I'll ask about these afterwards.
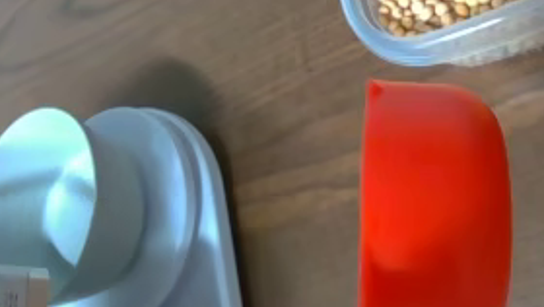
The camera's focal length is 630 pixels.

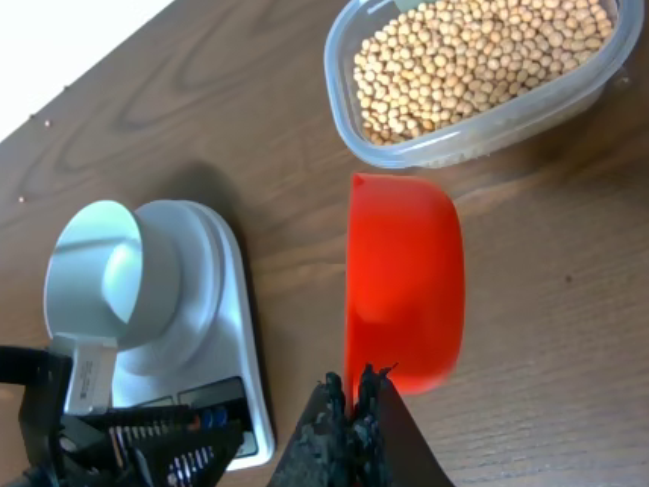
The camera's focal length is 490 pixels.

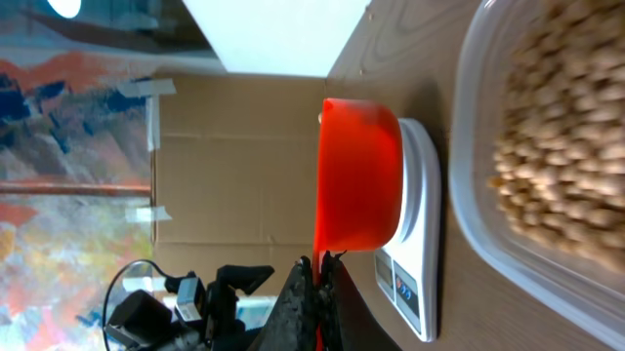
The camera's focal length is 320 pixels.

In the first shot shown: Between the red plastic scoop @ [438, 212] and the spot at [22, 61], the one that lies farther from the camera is the spot at [22, 61].
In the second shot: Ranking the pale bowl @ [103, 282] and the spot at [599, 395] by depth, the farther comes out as the pale bowl @ [103, 282].
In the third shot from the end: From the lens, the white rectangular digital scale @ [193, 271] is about 37 centimetres away.
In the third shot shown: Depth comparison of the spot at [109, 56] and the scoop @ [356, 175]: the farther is the spot at [109, 56].
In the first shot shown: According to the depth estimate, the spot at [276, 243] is 37 centimetres from the camera.
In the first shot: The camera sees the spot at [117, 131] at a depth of 41 centimetres.
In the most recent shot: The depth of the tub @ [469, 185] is 14 centimetres.
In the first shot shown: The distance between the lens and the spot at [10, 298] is 29 centimetres.
